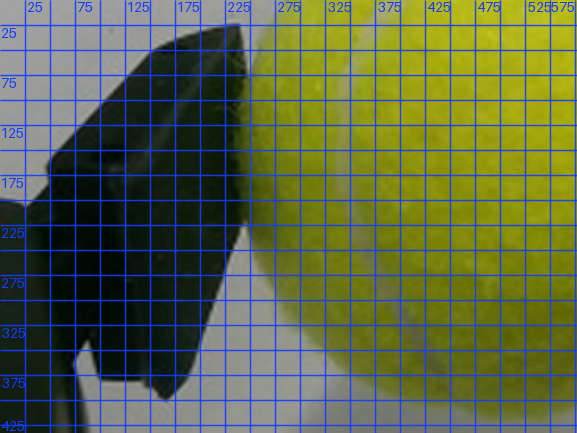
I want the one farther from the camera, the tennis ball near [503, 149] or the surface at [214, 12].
surface at [214, 12]
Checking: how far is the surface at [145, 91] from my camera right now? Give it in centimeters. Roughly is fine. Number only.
9
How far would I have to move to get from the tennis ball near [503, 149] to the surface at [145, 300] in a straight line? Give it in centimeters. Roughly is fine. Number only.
4
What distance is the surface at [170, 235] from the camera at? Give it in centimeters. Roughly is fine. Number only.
9
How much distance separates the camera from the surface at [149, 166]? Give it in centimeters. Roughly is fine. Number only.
8
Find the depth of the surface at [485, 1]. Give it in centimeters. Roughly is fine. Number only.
8
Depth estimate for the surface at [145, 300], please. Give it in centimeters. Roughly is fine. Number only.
9
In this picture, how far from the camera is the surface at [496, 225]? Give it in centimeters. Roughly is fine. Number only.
8
